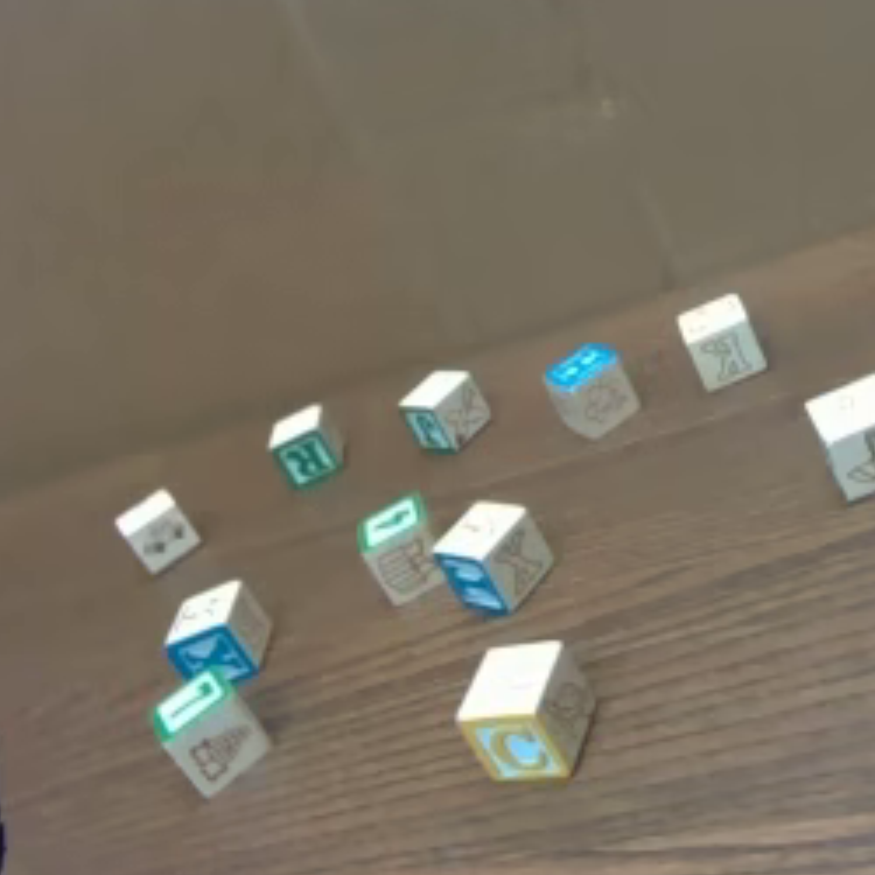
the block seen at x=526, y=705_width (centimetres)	4
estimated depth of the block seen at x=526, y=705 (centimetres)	35
